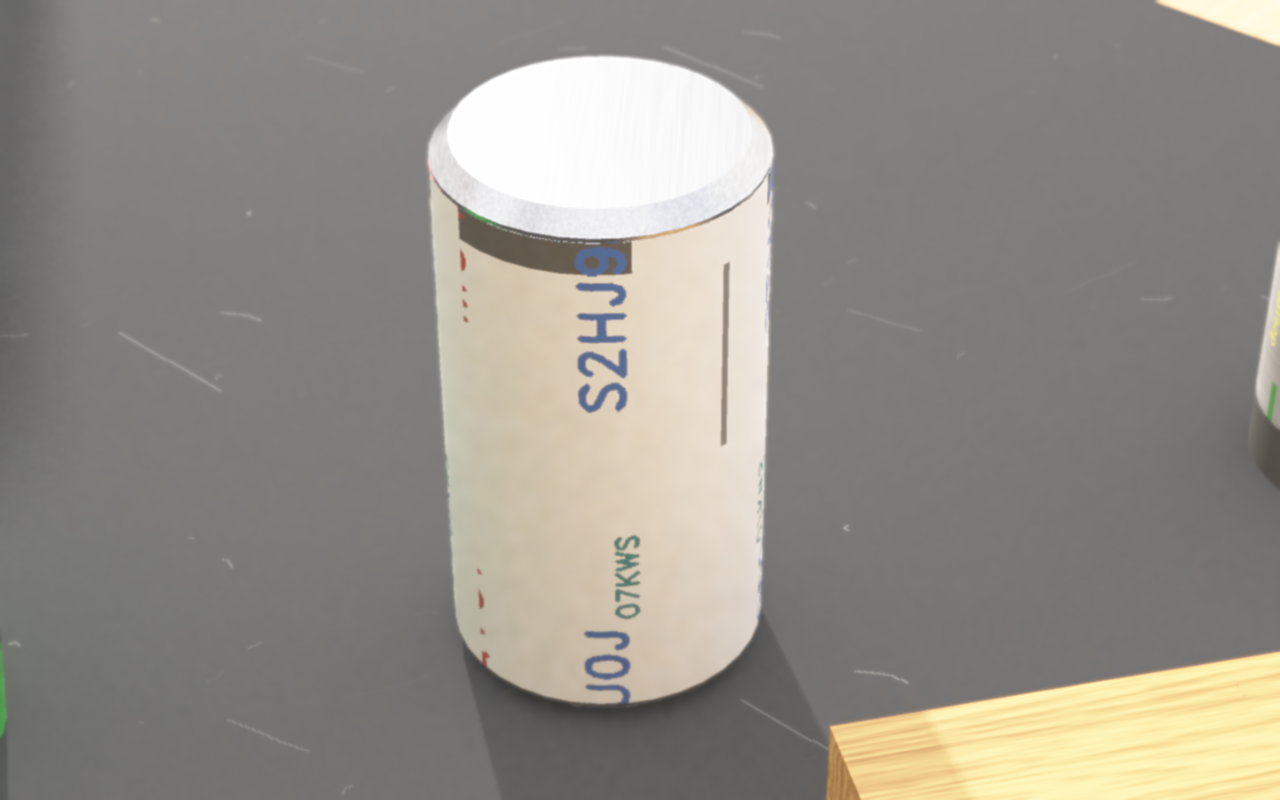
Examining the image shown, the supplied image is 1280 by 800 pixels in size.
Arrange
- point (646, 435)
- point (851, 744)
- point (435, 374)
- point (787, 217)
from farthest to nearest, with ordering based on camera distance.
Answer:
point (787, 217), point (435, 374), point (646, 435), point (851, 744)

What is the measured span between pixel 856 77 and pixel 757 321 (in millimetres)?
276

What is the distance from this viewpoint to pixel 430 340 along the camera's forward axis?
653mm

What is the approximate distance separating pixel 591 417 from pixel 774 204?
22.6 cm

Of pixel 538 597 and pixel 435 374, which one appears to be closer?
pixel 538 597

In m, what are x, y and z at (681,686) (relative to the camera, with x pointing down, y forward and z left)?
(0.059, 0.537, -0.009)

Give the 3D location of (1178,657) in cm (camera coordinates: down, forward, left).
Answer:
(5.5, 55.3, -11.5)

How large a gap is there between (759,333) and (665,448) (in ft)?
0.10

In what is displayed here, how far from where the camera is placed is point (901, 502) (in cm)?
59.7

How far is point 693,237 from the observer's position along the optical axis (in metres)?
0.47

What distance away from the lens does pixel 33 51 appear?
78.1cm

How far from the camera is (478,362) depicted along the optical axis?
497mm

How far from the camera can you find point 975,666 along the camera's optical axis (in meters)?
0.55

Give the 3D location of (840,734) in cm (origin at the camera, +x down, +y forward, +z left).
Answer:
(5.9, 46.0, -3.6)

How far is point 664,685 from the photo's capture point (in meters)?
0.54

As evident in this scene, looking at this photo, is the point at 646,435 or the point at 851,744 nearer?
the point at 851,744

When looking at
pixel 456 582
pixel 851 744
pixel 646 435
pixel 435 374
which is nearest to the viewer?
pixel 851 744

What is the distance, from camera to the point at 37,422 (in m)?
0.62

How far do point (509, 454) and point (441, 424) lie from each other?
0.399ft

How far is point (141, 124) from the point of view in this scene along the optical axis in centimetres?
74.4

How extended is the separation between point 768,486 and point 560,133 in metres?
0.14

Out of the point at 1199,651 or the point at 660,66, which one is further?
the point at 1199,651

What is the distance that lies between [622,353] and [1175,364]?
0.21 meters
